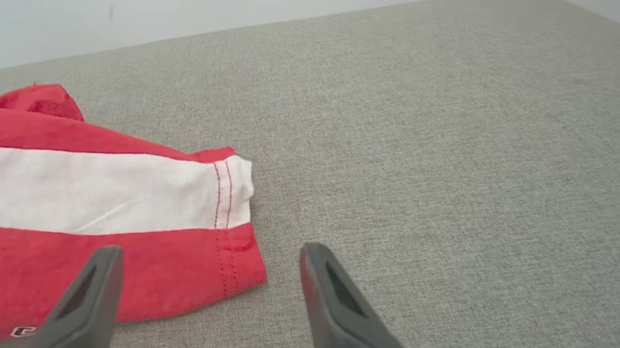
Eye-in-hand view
The point at (442, 297) is how far from the camera? Measure in centimetres. Just the number.
Answer:
18.2
Which has the lower depth value, the point at (223, 130) or the point at (532, 24)?
Answer:
point at (223, 130)
Give me the depth of the point at (417, 169). Measure in centimetres. Just the number.
Answer:
24.0
